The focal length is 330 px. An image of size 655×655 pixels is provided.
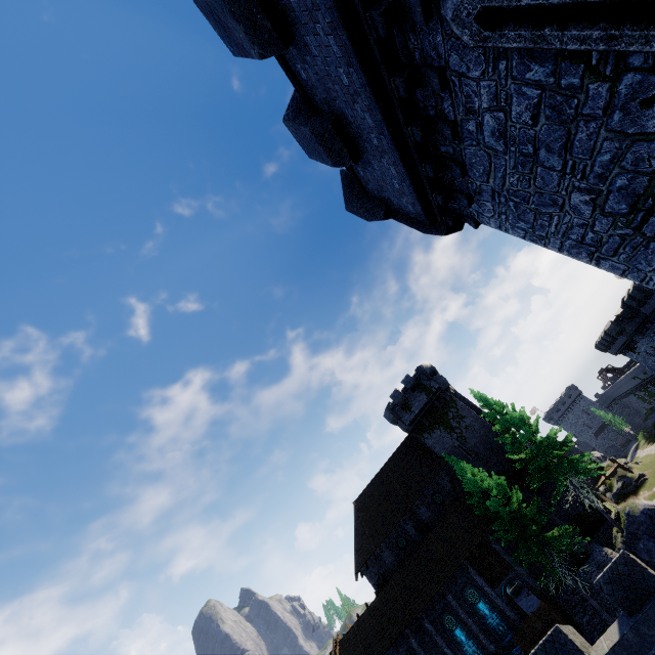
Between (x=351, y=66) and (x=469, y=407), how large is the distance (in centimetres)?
3518

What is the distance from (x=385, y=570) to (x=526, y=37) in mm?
41501

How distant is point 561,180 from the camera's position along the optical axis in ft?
17.6

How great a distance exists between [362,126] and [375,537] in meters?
39.2

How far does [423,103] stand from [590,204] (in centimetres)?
332

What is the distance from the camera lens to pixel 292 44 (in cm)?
625

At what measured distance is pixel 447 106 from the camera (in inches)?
220

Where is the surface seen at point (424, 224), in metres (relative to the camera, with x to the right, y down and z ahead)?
(2.79, -2.96, 9.44)

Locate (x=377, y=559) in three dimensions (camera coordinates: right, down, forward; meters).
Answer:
(5.23, 24.42, 34.50)

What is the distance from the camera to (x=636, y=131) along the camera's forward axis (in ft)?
13.0

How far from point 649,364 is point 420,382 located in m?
43.2

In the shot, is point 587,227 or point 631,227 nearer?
point 631,227

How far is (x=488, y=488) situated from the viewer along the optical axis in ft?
84.7

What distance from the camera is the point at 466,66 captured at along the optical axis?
15.4 feet

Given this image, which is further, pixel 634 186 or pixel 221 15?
pixel 221 15

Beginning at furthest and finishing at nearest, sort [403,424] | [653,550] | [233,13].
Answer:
[403,424] > [653,550] > [233,13]

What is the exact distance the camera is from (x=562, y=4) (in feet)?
10.7

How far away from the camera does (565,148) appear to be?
4.79 metres

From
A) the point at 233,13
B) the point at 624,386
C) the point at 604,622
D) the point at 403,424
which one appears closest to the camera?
the point at 233,13

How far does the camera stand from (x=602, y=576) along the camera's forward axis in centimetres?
966

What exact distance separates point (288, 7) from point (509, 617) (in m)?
37.9

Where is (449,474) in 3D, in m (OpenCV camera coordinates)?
(12.55, 15.06, 33.59)

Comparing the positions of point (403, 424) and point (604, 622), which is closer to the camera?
point (604, 622)
